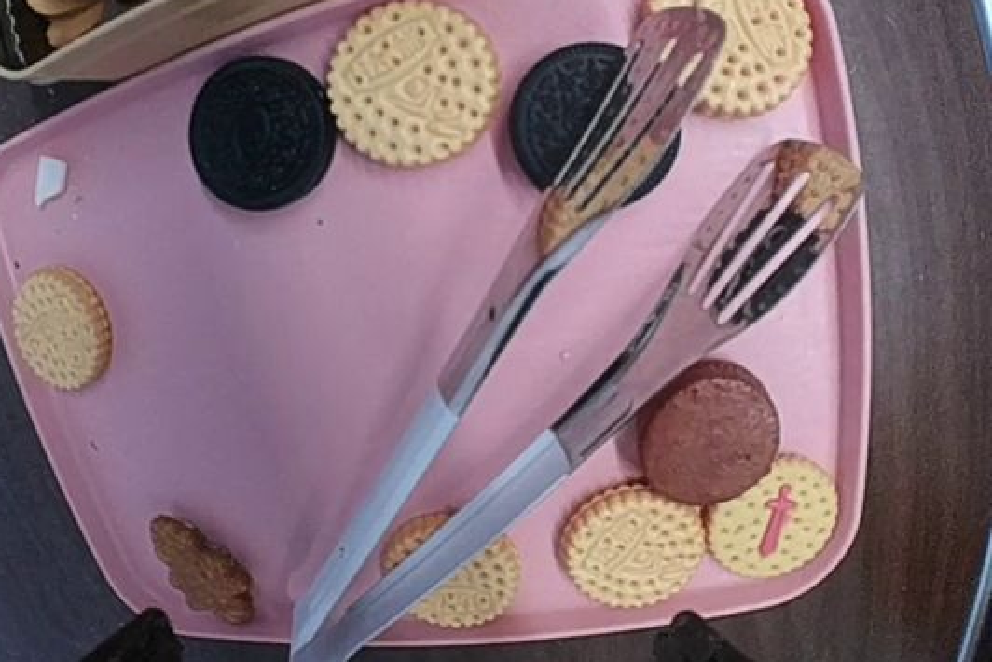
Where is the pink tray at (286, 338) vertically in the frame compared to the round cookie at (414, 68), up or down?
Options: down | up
down
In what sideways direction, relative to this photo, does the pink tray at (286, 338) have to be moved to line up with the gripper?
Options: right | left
right
